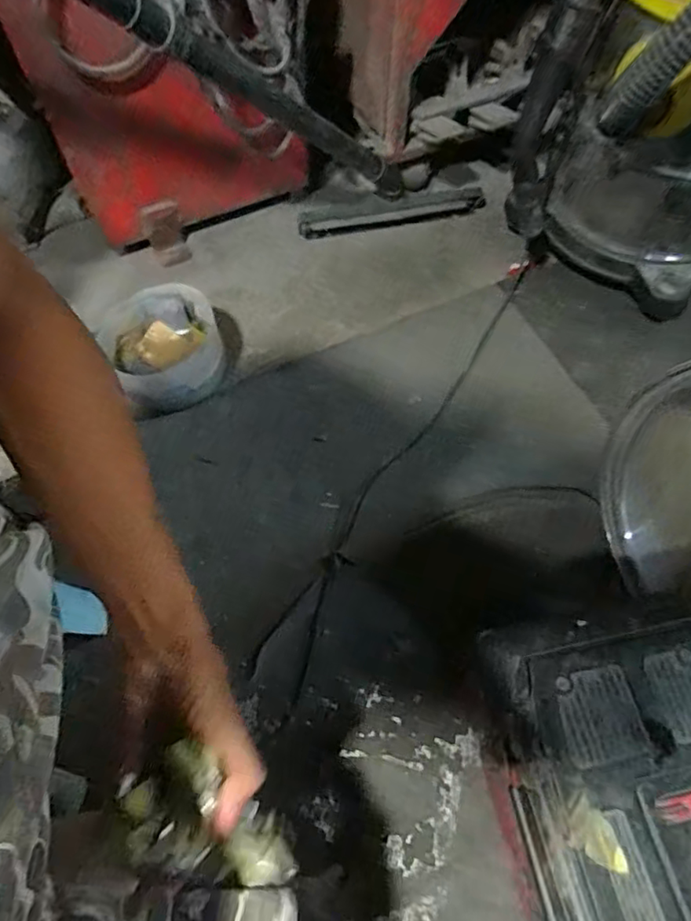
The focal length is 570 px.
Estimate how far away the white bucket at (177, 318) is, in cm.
77.4
